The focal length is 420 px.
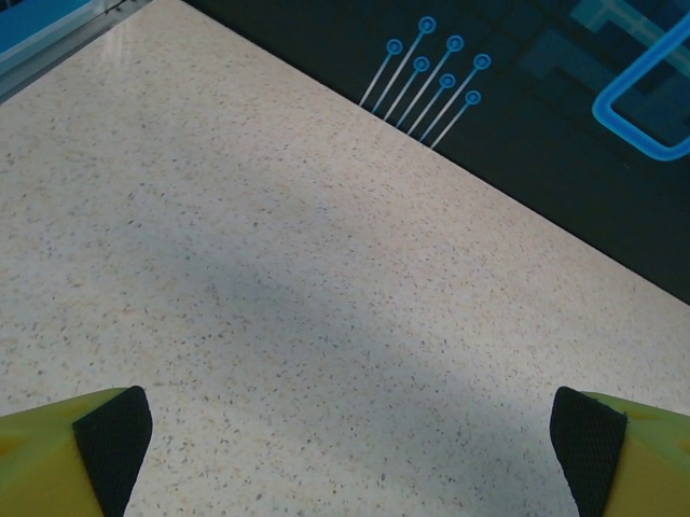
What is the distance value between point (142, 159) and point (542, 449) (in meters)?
0.45

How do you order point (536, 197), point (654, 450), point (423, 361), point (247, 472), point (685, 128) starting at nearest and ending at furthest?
point (654, 450) → point (247, 472) → point (423, 361) → point (685, 128) → point (536, 197)

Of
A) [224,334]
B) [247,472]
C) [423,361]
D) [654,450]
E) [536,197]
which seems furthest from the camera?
[536,197]

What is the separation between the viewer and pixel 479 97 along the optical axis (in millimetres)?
500

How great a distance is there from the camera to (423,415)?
0.36m

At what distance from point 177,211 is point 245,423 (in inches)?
7.16

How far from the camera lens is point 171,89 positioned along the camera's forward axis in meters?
0.42

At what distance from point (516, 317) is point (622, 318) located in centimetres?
20.0

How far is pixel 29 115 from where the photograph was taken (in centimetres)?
34.1

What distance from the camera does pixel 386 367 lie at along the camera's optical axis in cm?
36.5

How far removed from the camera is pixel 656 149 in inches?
19.34

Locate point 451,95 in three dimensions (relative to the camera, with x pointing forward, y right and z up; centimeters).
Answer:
(50.6, 12.9, 19.7)

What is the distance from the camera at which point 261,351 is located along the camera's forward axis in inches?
12.79

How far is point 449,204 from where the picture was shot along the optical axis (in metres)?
0.52

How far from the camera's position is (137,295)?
0.31 m

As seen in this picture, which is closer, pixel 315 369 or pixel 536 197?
pixel 315 369

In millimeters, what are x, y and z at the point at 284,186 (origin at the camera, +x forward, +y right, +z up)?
(419, -61, 71)

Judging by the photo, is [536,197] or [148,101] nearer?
[148,101]

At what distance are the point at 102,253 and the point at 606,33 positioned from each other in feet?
1.67

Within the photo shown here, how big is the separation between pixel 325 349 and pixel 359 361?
0.03 meters

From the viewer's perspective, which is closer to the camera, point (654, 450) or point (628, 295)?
point (654, 450)

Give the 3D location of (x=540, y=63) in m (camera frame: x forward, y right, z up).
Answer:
(0.455, 0.214, 0.213)

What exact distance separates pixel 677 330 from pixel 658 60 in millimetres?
389
